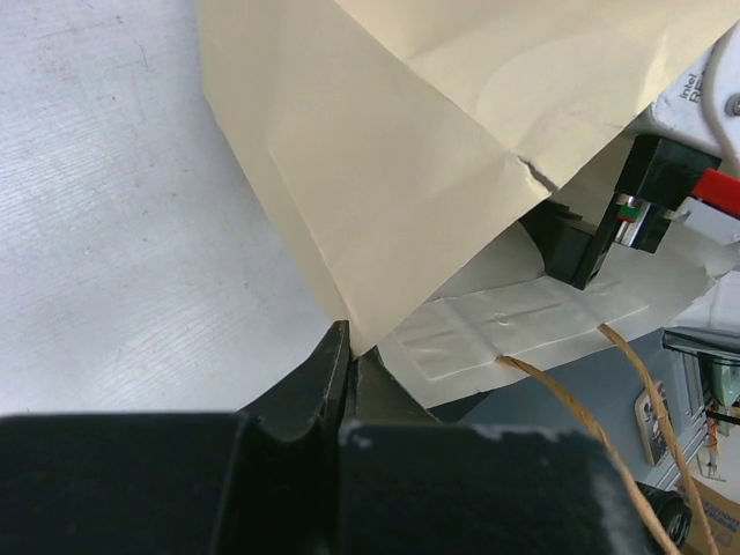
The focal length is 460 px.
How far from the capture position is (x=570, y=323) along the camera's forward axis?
224mm

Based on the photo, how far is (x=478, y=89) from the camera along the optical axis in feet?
0.331

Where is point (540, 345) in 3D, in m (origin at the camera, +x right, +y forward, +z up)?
(0.080, 0.211, -0.029)

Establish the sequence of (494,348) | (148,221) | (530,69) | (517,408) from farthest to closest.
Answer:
(517,408)
(148,221)
(494,348)
(530,69)

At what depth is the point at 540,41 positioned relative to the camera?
0.329 ft

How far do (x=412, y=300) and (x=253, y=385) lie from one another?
0.306 meters

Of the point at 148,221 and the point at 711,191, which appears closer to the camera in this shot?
the point at 711,191

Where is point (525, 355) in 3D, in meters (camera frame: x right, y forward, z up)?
(0.072, 0.208, -0.033)

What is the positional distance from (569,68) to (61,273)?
330mm

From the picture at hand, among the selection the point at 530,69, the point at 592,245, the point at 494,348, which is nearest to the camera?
the point at 530,69

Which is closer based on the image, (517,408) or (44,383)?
(44,383)

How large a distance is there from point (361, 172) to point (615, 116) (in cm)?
6.2

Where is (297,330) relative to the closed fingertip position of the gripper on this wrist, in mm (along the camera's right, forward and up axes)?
(-57, 254, -25)

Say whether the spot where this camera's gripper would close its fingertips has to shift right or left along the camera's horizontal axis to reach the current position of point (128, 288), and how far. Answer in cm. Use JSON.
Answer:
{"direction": "left", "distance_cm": 16.9}

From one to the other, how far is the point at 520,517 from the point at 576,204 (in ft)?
0.609

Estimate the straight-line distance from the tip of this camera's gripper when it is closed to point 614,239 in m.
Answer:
0.107

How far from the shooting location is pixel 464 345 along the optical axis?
206 mm

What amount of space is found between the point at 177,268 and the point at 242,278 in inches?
1.98

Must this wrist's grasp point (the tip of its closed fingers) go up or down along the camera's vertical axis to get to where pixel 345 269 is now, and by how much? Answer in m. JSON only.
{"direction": "up", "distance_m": 0.021}

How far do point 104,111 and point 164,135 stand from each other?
4.0cm

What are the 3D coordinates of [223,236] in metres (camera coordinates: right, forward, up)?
(-0.114, 0.360, 0.037)

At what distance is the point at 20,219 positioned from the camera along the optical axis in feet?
0.956

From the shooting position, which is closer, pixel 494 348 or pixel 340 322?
pixel 340 322

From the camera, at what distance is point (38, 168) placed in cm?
29.4

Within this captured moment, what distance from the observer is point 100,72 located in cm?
30.5

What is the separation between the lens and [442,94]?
4.09 inches

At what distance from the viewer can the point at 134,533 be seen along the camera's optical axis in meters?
0.028
